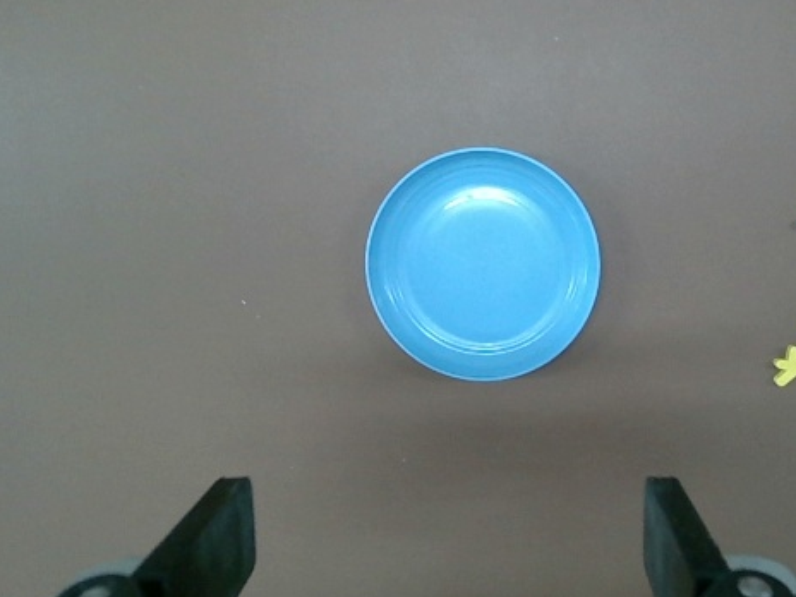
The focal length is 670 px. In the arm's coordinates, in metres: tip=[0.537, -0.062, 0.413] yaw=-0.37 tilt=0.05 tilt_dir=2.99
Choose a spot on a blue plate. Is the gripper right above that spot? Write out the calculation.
Blue plate: at (481, 251)
Where the gripper would land: (506, 265)
Error right in the image ≈ -0.022 m
Error up in the image ≈ 0.012 m
Image right, in the arm's axes = (cos(yaw), sin(yaw)) = (cos(-0.37), sin(-0.37)) = (0.932, -0.362)
Image up, in the arm's axes = (-sin(yaw), cos(yaw)) = (0.362, 0.932)
Move = error right · image right + error up · image up = -0.022 · (0.932, -0.362) + 0.012 · (0.362, 0.932) = (-0.016, 0.019) m
Goal = tip + move = (0.537, -0.062) + (-0.016, 0.019) = (0.521, -0.043) m
Length of the move = √((-0.016)² + 0.019²) = 0.025 m
Lined up (within 0.02 m)? 0.025 ≥ 0.02, so no
